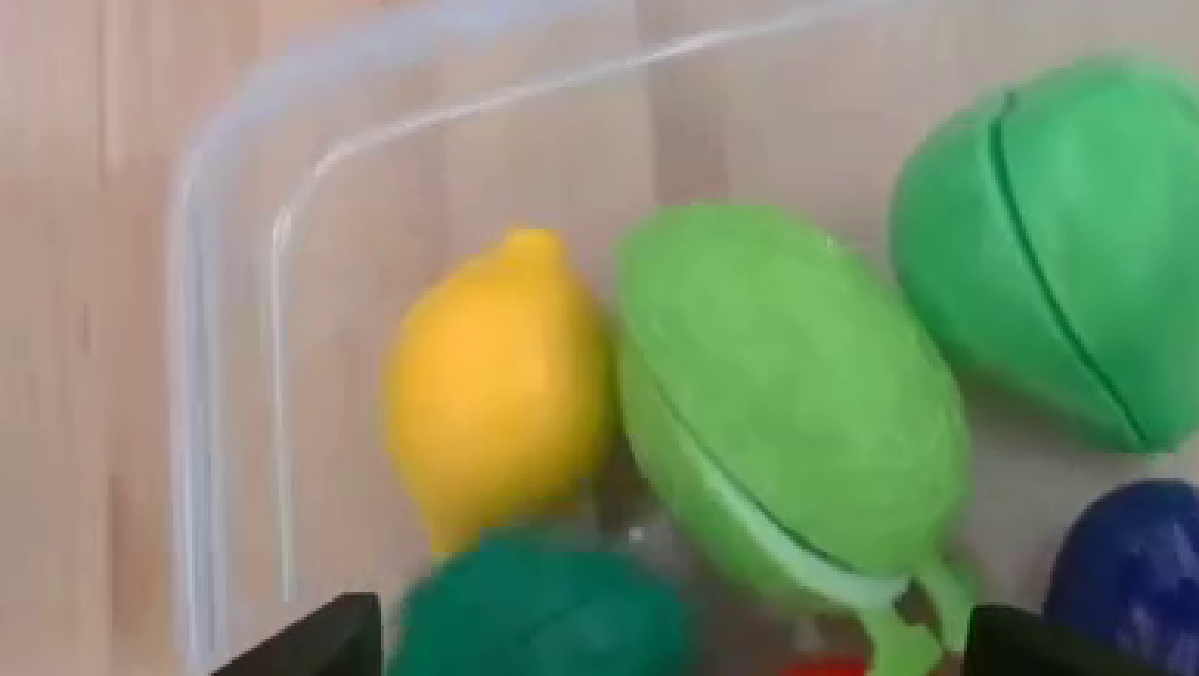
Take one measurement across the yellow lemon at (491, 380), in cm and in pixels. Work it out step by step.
Real size ≈ 4.3 cm
Edge pixels: (442, 276), (552, 506)
Apparent size = sqrt((552 - 442)^2 + (506 - 276)^2) = 255 px
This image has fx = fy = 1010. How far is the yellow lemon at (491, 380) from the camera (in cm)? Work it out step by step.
Depth = focal length * real size / apparent size = 1010 * 4.3 / 255 = 17.0 cm
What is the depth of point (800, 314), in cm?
14.0
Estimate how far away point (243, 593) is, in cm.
22.1
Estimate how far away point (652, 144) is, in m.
0.205
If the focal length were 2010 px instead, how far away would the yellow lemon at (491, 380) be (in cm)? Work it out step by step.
Depth = focal length * real size / apparent size = 2010 * 4.3 / 255 = 33.9 cm
